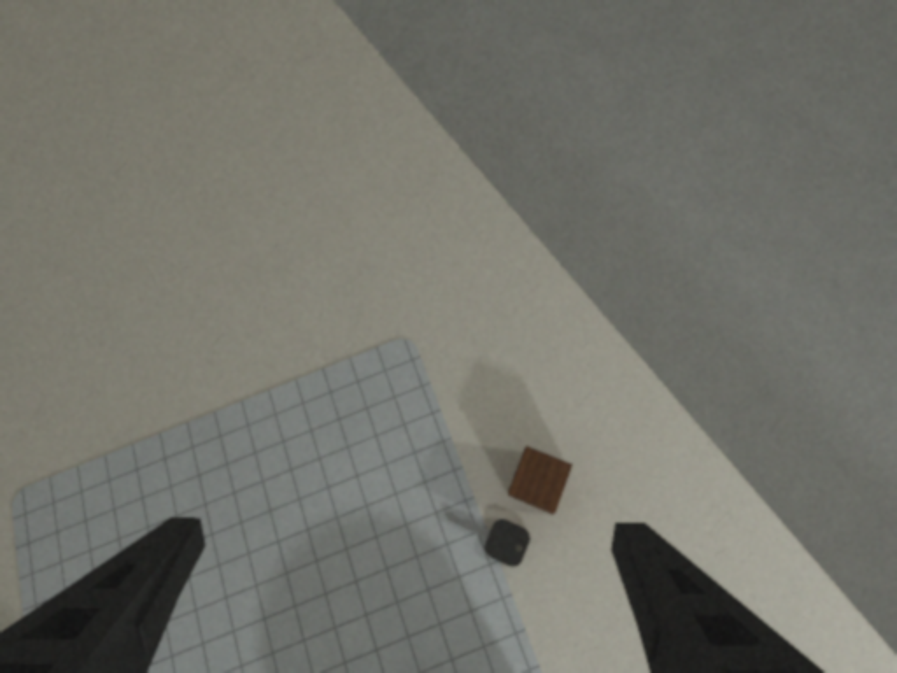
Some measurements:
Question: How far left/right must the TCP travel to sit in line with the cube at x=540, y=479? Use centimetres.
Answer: Right 6.0 centimetres

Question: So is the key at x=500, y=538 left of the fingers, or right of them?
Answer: Right

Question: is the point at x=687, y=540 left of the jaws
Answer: Nope

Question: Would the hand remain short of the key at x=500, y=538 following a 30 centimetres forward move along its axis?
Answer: Nope

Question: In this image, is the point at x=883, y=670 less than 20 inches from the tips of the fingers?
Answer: Yep

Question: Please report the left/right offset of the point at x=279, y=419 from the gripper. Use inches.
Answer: Left 4.3 inches

